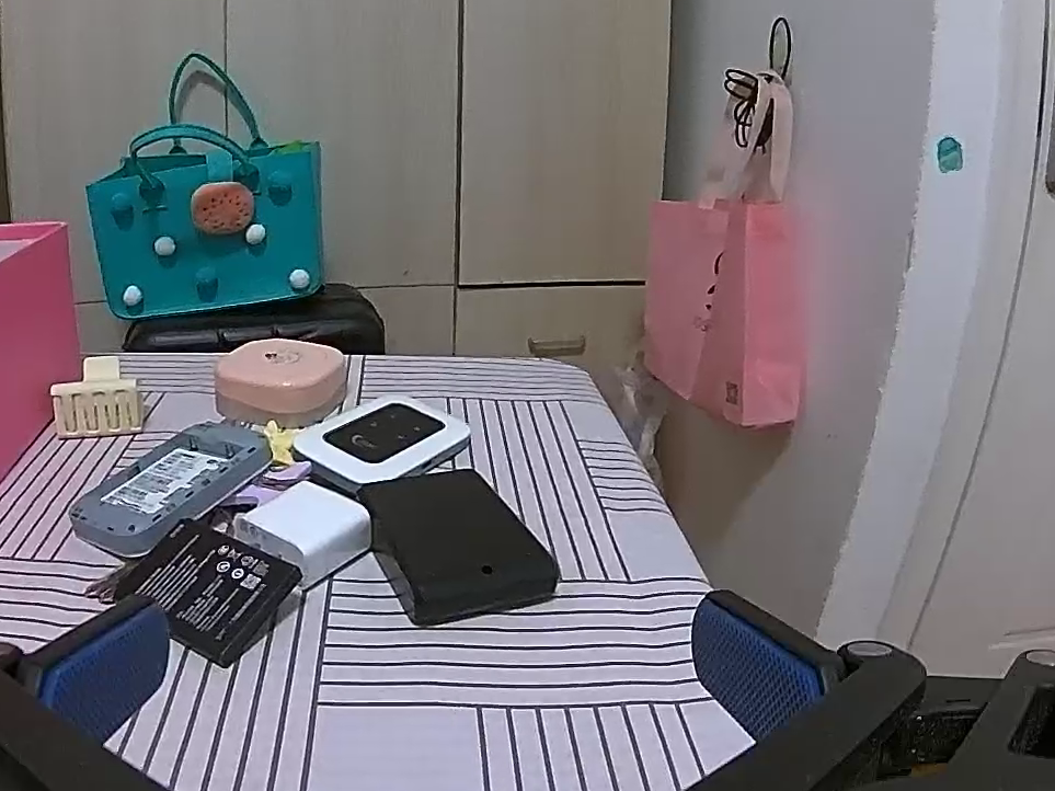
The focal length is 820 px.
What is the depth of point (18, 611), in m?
0.30
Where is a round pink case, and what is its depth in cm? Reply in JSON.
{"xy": [276, 378], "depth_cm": 47.2}
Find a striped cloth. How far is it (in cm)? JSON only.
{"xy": [569, 710], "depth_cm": 26.7}
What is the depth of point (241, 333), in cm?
105.7
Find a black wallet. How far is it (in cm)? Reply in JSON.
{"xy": [453, 547], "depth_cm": 32.6}
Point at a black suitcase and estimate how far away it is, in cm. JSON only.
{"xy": [337, 314], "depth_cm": 111.1}
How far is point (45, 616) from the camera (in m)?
0.30
